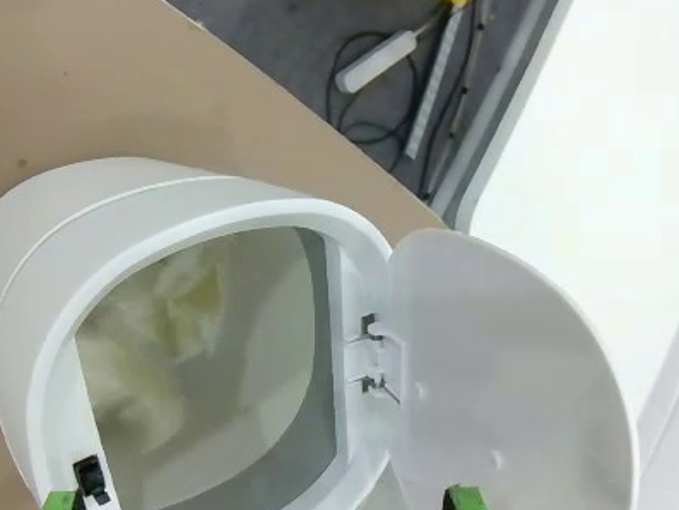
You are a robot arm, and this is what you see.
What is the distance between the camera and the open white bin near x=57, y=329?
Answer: About 13.4 cm.
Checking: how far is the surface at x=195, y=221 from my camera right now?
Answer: Roughly 15.2 cm.
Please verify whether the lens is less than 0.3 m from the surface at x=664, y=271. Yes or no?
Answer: no
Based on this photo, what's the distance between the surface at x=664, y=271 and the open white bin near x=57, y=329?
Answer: It's about 82.1 cm.
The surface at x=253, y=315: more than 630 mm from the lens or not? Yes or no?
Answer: no
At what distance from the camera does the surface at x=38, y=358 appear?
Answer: Maybe 13.2 cm.
